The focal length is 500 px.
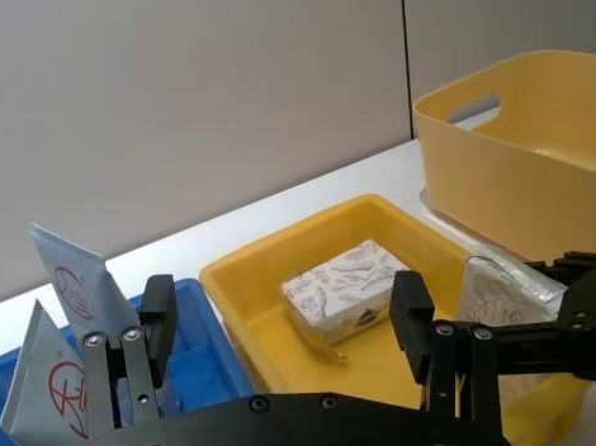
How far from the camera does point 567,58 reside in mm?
551

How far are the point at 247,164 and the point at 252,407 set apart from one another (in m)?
0.506

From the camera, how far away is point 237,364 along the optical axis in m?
0.324

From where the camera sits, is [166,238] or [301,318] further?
[166,238]

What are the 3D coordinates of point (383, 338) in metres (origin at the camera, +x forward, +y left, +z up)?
(0.408, -0.069, -0.094)

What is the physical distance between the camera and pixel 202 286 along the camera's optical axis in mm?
401

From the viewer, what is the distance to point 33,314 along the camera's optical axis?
22.4 centimetres

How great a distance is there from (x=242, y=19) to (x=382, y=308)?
334 millimetres

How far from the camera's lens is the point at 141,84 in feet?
1.656

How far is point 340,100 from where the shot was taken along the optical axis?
2.091 feet

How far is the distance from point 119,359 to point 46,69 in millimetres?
399

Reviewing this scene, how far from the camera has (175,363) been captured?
0.418 metres

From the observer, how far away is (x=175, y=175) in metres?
0.571

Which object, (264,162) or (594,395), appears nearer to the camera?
(594,395)

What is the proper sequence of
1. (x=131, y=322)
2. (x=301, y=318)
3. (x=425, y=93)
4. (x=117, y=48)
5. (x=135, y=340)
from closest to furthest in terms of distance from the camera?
(x=135, y=340), (x=131, y=322), (x=301, y=318), (x=117, y=48), (x=425, y=93)

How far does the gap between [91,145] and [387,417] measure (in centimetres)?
47.0

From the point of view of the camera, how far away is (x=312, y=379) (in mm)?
387

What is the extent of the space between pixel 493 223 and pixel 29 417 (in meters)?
0.407

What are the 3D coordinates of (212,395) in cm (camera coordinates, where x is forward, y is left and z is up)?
(39.0, 6.8, -13.7)

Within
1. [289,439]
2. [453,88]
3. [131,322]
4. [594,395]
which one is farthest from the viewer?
[453,88]

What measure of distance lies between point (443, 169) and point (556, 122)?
19.3 cm

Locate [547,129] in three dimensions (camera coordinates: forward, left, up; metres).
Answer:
(0.600, -0.290, 0.109)

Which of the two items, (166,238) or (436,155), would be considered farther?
(166,238)
